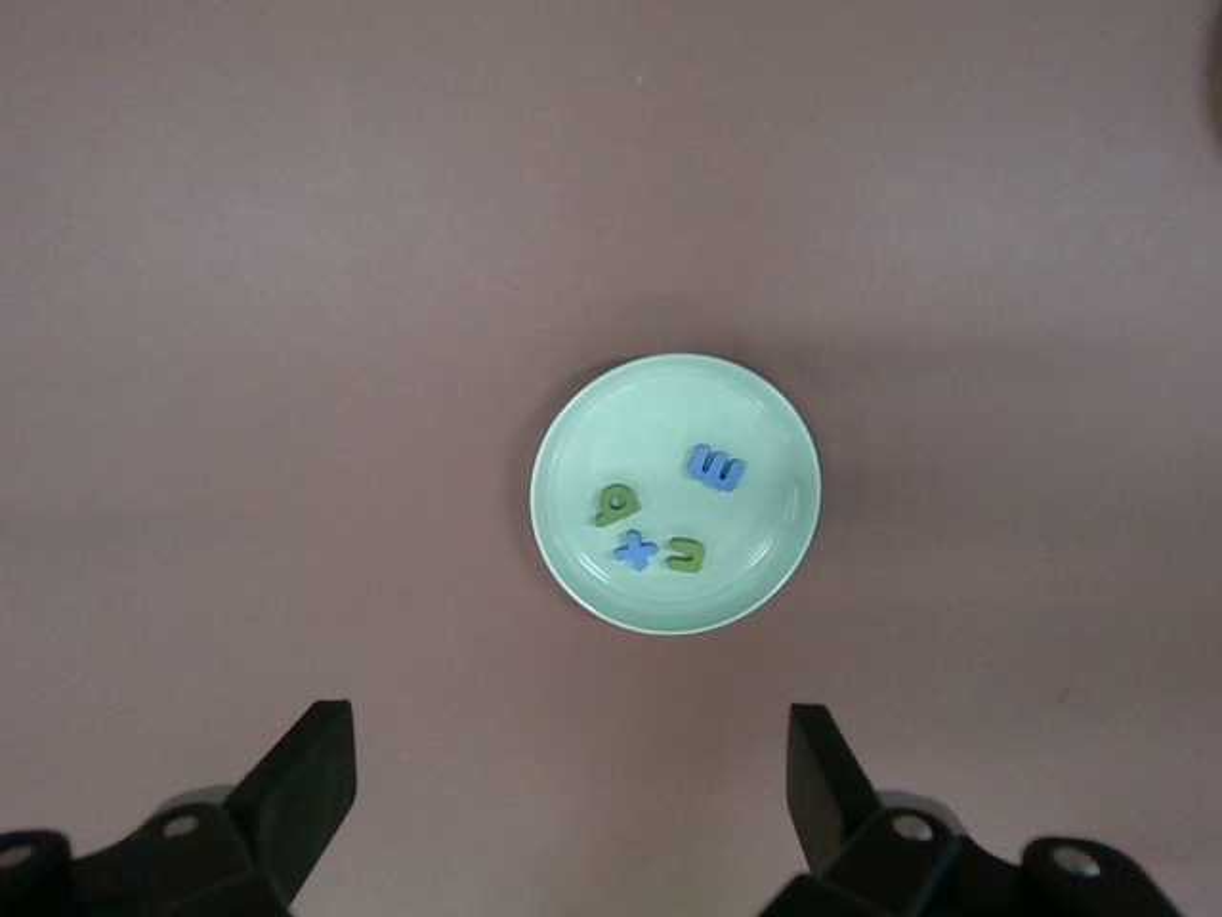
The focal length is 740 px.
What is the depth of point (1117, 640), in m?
0.592
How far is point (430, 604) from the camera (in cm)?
54.2
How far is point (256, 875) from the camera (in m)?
0.087
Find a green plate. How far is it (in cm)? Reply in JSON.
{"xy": [728, 524], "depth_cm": 53.8}
